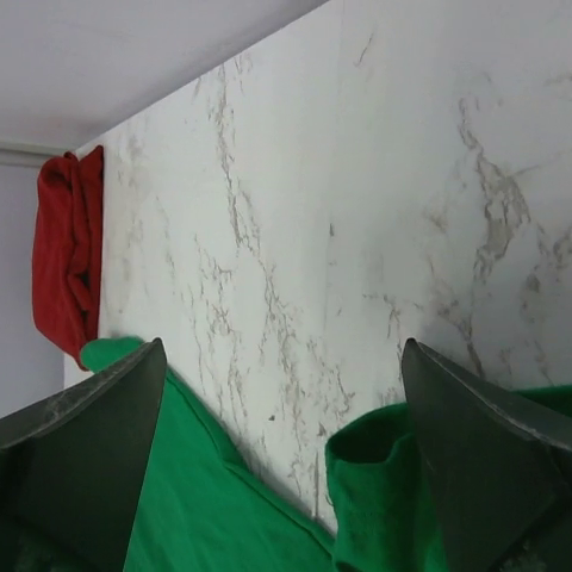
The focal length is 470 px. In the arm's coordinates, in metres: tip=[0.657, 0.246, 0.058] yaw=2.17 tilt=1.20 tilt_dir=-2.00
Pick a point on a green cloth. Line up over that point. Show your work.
Green cloth: at (207, 517)
Spot straight below the gripper: (365, 346)
Offset right in the picture ≈ -0.136 m
Offset up in the picture ≈ -0.108 m
Picture right, in the arm's axes = (cos(yaw), sin(yaw)) = (cos(2.17), sin(2.17)) = (-0.564, 0.826)
Picture up, in the arm's axes = (-sin(yaw), cos(yaw)) = (-0.826, -0.564)
Move = offset right × picture right + offset up × picture up = -0.136 × (-0.564, 0.826) + (-0.108) × (-0.826, -0.564) = (0.166, -0.051) m
Target = tip + move = (0.657, 0.246) + (0.166, -0.051) = (0.823, 0.195) m
Distance to move = √(0.166² + (-0.051)²) = 0.174 m
Lined up to begin with (within 0.02 m)? 0.174 ≥ 0.02, so no
